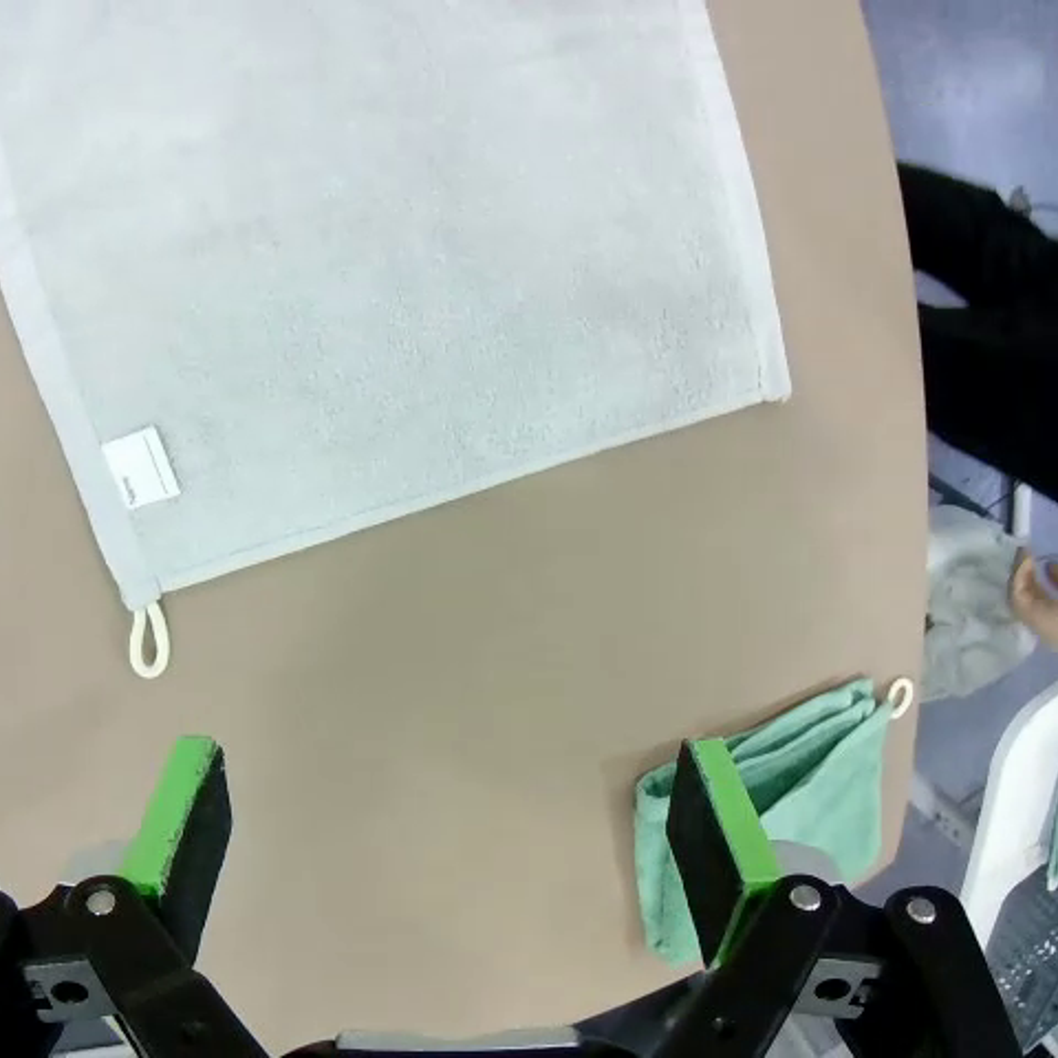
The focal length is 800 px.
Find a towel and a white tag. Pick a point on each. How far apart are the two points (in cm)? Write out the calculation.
Towel: pixel (351, 265), depth ≈ 31.9 cm
White tag: pixel (137, 457), depth ≈ 32.7 cm
Gap across the image ≈ 12.2 cm
Depth gap = 32.7 - 31.9 = 0.8 cm
Total distance = √(gap across the image² + depth gap²) = √(12.2² + 0.8²) = 12.2 cm
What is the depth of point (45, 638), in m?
0.345
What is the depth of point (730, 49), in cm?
31.4
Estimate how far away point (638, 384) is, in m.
0.362
